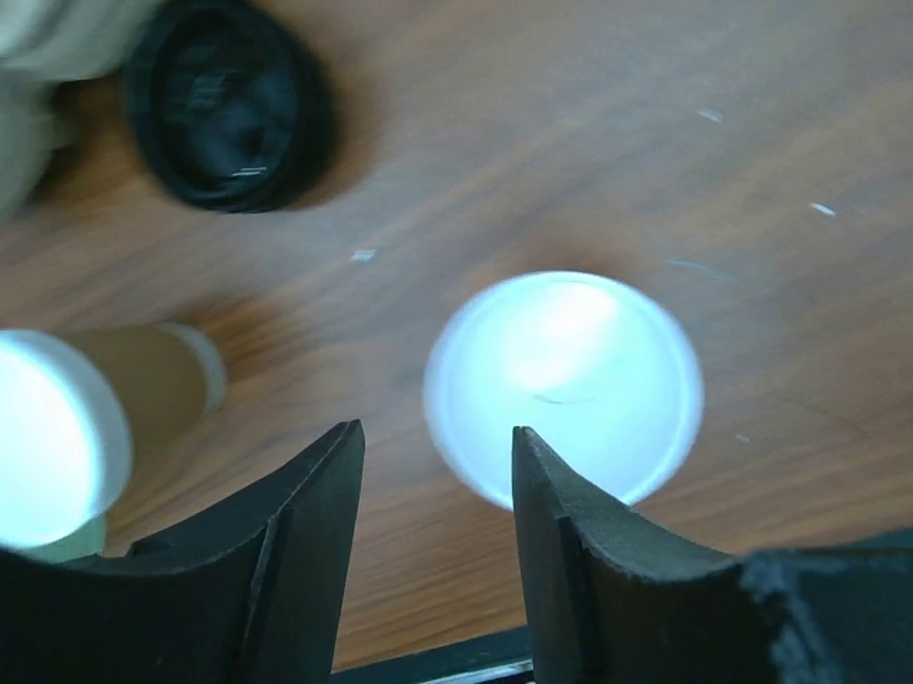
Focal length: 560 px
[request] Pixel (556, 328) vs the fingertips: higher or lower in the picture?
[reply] Pixel (556, 328) is higher in the picture.
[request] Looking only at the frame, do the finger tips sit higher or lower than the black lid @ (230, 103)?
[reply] The finger tips are lower in the frame.
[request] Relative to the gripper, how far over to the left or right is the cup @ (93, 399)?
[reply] Roughly 5.5 in left.
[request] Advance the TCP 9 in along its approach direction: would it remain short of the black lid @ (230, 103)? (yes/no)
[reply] no
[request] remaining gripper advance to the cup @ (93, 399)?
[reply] It's 2.0 in.
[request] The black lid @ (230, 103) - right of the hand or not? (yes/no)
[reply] no
